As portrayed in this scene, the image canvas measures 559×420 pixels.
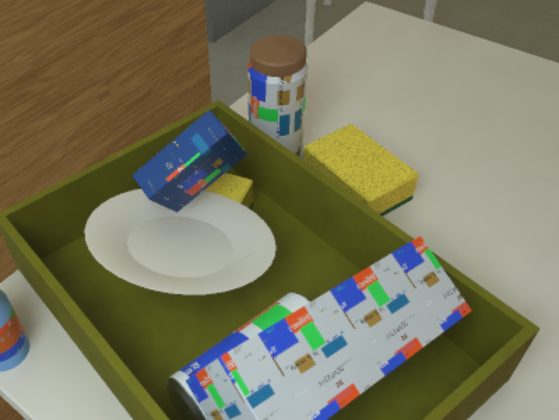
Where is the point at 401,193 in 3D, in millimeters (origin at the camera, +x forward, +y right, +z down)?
(650, 123, -16)

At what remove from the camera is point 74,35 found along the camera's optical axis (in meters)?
0.96

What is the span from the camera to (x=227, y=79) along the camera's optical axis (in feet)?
7.11

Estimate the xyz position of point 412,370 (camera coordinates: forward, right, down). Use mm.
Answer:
(525, 111, 134)

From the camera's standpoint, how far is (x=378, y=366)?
42.1 cm

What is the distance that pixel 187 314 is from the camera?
558 mm

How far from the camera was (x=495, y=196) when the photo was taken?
0.68m

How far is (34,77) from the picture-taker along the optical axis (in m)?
0.93

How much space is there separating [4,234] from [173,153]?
0.17 metres

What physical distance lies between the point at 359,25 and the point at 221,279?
55.1 centimetres

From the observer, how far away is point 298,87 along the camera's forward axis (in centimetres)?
62.5

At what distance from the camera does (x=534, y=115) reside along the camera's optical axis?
778 millimetres

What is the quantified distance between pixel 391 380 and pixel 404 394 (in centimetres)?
1.5

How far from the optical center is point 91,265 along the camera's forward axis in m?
0.59

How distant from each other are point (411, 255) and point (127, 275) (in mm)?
218

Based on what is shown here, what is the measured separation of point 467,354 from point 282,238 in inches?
7.94

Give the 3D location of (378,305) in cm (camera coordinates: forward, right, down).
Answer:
(44.4, 6.9, 6.8)
